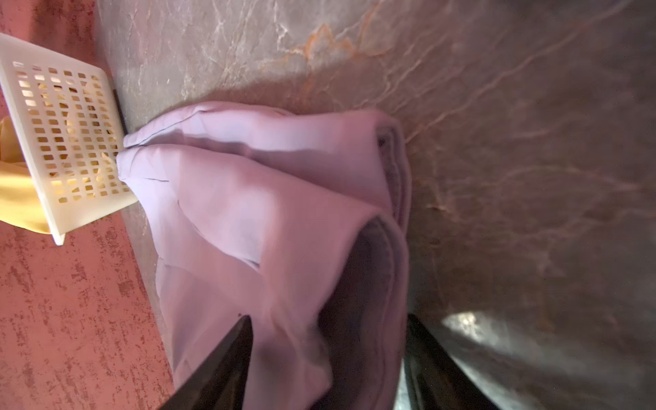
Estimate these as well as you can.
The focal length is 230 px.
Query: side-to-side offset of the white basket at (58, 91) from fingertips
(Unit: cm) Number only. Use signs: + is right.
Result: -35.5
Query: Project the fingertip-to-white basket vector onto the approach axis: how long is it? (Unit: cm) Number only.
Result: 26.6
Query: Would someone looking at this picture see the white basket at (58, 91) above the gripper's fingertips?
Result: yes
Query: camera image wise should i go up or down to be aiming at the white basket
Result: up
